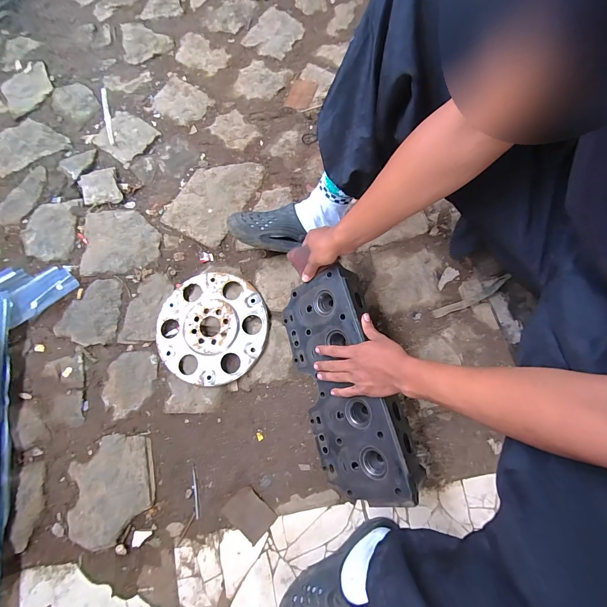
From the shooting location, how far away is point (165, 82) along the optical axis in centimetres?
99.0

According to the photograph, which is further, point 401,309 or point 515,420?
point 401,309

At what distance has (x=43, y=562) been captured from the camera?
66.3 cm

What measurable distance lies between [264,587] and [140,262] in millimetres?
775

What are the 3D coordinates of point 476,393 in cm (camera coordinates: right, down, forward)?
(20.1, 10.4, 36.9)

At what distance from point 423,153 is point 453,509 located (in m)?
0.682

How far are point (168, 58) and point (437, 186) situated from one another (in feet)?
3.471

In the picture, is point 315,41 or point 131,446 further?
point 315,41

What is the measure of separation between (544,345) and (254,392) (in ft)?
1.800

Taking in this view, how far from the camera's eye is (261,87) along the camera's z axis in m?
0.956

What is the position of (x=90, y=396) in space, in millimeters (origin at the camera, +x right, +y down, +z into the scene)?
(-491, 215, 729)

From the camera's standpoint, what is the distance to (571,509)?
11.89 inches

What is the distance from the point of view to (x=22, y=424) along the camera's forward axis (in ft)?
2.333

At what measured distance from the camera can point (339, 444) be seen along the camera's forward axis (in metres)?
0.587

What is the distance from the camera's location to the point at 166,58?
3.300 feet

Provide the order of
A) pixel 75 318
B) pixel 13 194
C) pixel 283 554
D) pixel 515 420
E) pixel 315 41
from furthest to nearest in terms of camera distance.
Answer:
pixel 315 41, pixel 13 194, pixel 75 318, pixel 283 554, pixel 515 420

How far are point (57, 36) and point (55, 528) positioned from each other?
143.8 cm

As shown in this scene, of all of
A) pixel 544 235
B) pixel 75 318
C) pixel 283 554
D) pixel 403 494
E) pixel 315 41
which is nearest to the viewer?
pixel 544 235

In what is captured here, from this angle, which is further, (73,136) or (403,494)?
(73,136)

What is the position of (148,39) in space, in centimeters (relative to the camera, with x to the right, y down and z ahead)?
(-49.4, -84.3, 101.2)

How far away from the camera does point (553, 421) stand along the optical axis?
29.6 cm

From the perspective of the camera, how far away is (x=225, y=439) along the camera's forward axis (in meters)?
0.707

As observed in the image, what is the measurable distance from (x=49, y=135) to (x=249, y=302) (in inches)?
31.36
